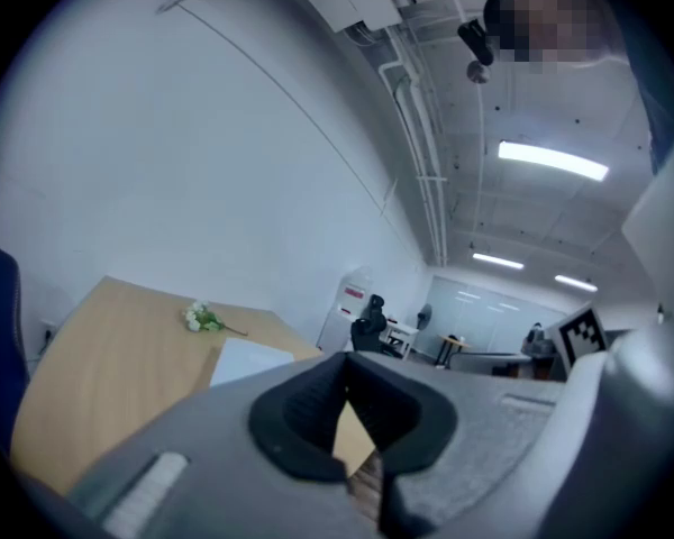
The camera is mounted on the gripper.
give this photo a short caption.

gripper near a wooden desk in a white room

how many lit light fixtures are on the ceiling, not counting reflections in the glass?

there are three lit ceiling lights.

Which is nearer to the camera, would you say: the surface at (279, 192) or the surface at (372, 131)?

The surface at (279, 192).

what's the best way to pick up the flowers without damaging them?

gently, by the stem

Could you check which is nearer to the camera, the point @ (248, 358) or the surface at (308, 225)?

The point @ (248, 358).

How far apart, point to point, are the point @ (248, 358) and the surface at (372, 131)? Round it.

2.3 m.

